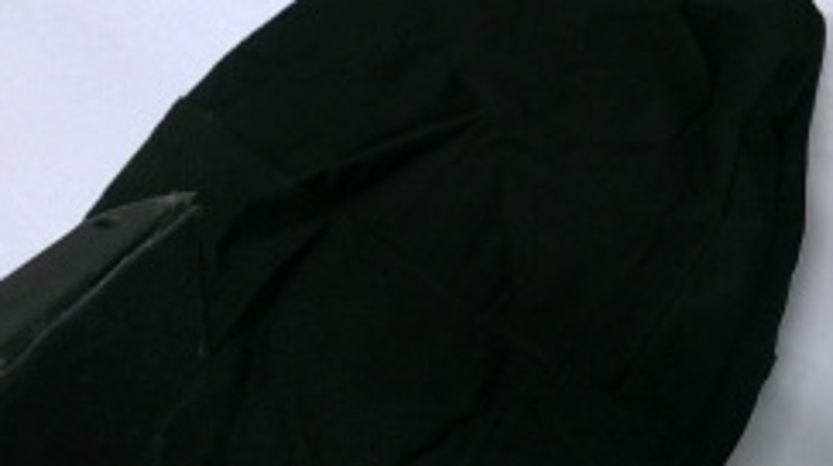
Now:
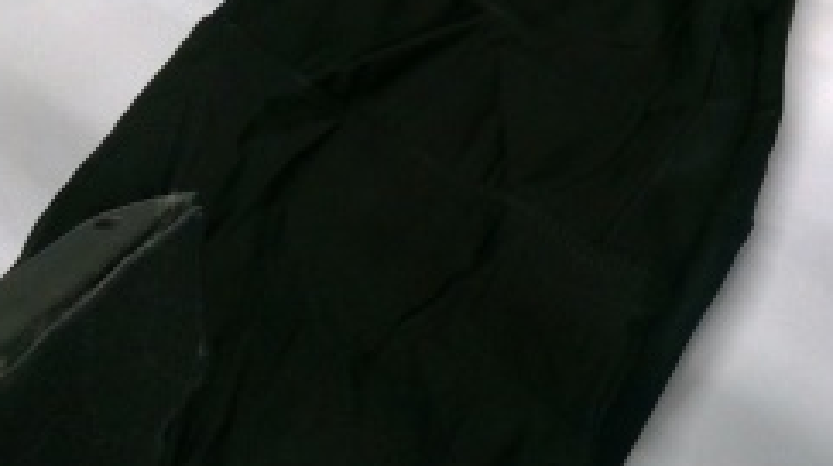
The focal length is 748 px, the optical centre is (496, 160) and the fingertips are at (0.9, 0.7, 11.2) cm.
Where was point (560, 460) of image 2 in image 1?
out of view
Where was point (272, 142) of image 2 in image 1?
[256, 249]
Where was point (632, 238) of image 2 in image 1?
[649, 384]
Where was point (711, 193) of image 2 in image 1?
[732, 332]
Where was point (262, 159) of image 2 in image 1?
[245, 269]
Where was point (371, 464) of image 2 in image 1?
out of view
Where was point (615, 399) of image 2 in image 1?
out of view
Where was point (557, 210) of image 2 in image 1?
[566, 347]
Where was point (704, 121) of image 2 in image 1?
[724, 241]
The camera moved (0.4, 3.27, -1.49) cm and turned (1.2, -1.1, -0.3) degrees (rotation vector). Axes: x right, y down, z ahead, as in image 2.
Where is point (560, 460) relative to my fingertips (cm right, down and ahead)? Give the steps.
Same point in image 1: out of view, so can't triangulate
Estimated depth: about 15.5 cm
Right of the camera = (x - centre x) * depth / focal length = (560 - 496) * 15.5 / 748 = 1.3 cm
Down from the camera = (y - centre y) * depth / focal length = (460 - 160) * 15.5 / 748 = 6.2 cm
Offset = (right, down, depth) - fingertips = (1.3, 6.2, 15.5) - (0.9, 0.7, 11.2) = (0.4, 5.5, 4.3) cm
Between the fingers? no
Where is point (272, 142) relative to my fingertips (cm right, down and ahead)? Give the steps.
Same point in image 1: (256, 249)
Lens distortion: small
Corrected for the turn = (256, 249) rotated by (-1.2, 1.1, 0.3) degrees = (271, 263)
Disparity in y = 263 - 142 = 121 px
Pixels from centre = 263 - 160 = 103 px
Depth = (focal length * move down - pixels from centre * move ahead) / disparity = (748 * 3.27 - 103 * (-1.49)) / 121 = (2445.96 - (-153.47)) / 121 = 2599.43 / 121 = 21.5 cm
Right of the camera = (x - centre x) * depth / focal length = (272 - 496) * 21.5 / 748 = -6.4 cm
Down from the camera = (y - centre y) * depth / focal length = (142 - 160) * 21.5 / 748 = -0.5 cm
Offset = (right, down, depth) - fingertips = (-6.4, -0.5, 21.5) - (0.9, 0.7, 11.2) = (-7.3, -1.2, 10.3) cm
Between the fingers? no
